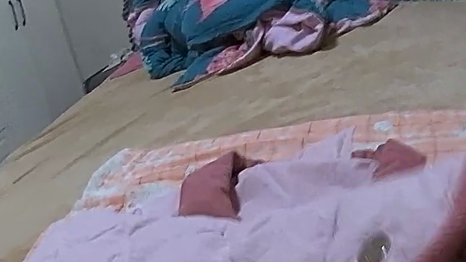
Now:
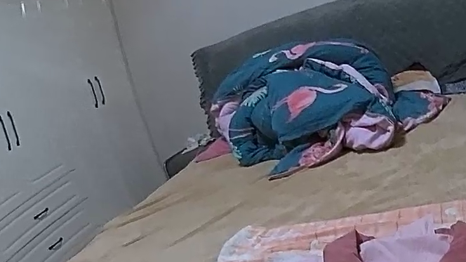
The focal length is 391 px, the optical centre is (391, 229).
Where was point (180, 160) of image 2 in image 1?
[99, 78]
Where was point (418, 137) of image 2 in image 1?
[353, 40]
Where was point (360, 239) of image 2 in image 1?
[240, 165]
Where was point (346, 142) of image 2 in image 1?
[264, 44]
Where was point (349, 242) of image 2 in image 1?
[220, 169]
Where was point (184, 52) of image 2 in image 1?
out of view
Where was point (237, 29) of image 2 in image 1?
out of view
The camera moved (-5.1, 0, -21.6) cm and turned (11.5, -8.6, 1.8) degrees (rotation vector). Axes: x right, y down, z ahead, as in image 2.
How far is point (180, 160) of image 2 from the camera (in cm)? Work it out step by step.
In image 1: (99, 78)
Lens distortion: too large to triangulate
Depth ≈ 223.9 cm
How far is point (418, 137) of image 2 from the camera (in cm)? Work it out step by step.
In image 1: (353, 40)
Lens distortion: too large to triangulate
Depth ≈ 123.6 cm
